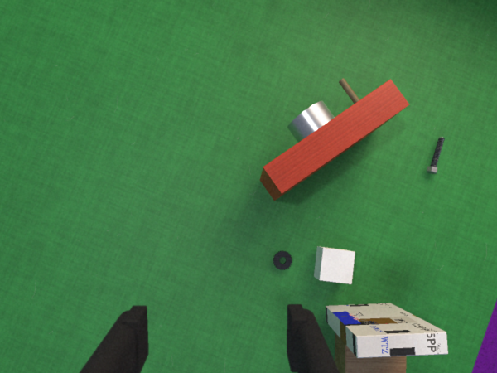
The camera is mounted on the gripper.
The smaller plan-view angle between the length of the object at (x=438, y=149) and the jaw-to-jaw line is 71 deg.
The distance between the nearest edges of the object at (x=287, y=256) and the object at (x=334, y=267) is 1.2 in.
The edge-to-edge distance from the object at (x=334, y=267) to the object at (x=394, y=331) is 1.3 in.
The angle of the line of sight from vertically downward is 6 deg.
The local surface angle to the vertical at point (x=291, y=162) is 90 deg.
